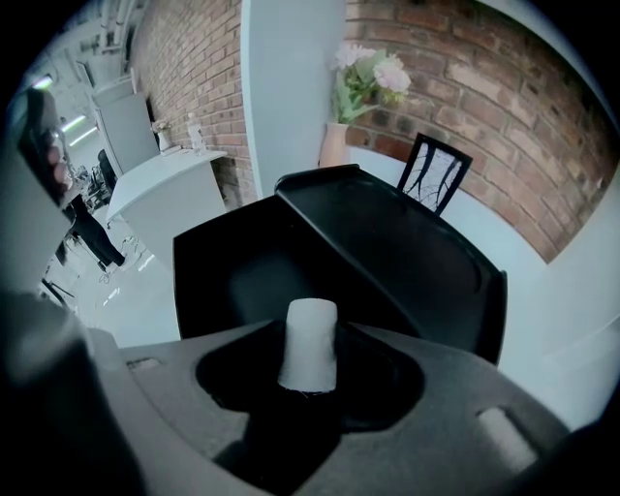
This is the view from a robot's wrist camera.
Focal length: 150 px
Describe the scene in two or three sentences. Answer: A fisheye view looks past a gripper toward a black tray-like container on a pale surface, with a white, rounded object at the gripper. Behind it are a vase of pale pink flowers and a dark-framed picture of bare branches against a brick wall. On the left, a mirror-like area shows more brick wall, a white counter and part of a person.
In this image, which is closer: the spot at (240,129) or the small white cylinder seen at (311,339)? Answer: small white cylinder seen at (311,339)
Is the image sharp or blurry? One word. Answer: Blurry
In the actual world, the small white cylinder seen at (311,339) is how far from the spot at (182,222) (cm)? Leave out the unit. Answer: 78.5
